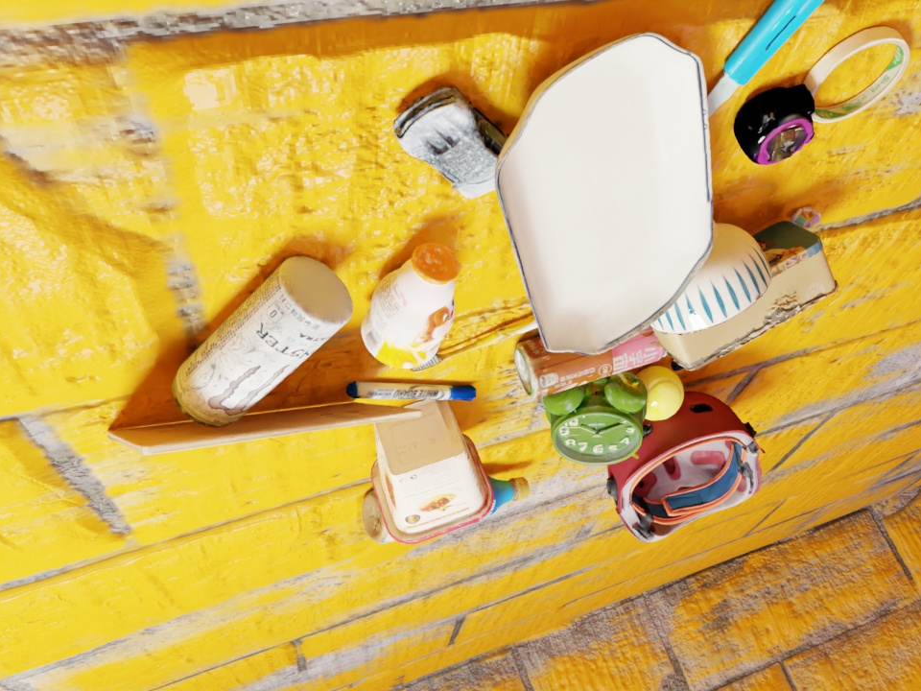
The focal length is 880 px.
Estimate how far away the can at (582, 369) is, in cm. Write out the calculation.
Opposite edges: (517, 374), (655, 333)
Physical span ≈ 14.2 cm
Span in the image = sqrt((655 - 517)^2 + (374 - 333)^2) = 144 px
Distance from the camera = focal length * physical span / span in the image = 880 * 14.2 / 144 = 86.8 cm
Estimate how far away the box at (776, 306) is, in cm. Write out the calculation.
Opposite edges: (660, 343), (821, 243)
Physical span ≈ 17.8 cm
Span in the image = sqrt((821 - 660)^2 + (343 - 243)^2) = 190 px
Distance from the camera = focal length * physical span / span in the image = 880 * 17.8 / 190 = 82.4 cm
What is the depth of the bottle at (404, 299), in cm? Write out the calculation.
Opposite edges: (436, 243), (392, 366)
Physical span ≈ 9.8 cm
Span in the image = sqrt((436 - 392)^2 + (366 - 243)^2) = 131 px
Distance from the camera = focal length * physical span / span in the image = 880 * 9.8 / 131 = 65.8 cm
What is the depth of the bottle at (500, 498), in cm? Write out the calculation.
Opposite edges: (362, 512), (528, 495)
Physical span ≈ 20.9 cm
Span in the image = sqrt((528 - 362)^2 + (512 - 495)^2) = 167 px
Distance from the camera = focal length * physical span / span in the image = 880 * 20.9 / 167 = 110.1 cm
